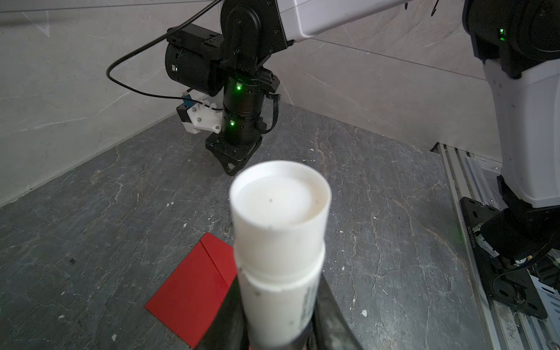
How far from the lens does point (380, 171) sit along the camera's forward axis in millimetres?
466

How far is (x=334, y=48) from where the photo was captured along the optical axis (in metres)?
0.569

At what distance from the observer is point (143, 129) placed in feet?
1.630

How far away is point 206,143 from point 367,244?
0.306 m

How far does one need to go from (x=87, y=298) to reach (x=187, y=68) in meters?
0.292

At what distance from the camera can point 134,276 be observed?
262 millimetres

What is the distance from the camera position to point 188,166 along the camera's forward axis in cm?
41.2

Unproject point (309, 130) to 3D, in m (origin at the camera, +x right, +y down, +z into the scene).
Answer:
(0.084, -0.094, 0.559)

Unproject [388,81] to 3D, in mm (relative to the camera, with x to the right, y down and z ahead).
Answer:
(309, -222, 555)

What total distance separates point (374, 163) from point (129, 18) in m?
0.622

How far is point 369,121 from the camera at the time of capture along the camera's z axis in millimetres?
635

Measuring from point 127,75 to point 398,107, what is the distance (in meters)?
0.708

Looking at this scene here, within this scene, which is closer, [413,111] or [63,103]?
[63,103]

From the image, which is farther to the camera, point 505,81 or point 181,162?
point 181,162

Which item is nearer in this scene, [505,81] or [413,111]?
[505,81]

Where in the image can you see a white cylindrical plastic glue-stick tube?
(280,242)

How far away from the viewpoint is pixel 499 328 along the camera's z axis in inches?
10.41

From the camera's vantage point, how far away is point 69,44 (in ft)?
1.115
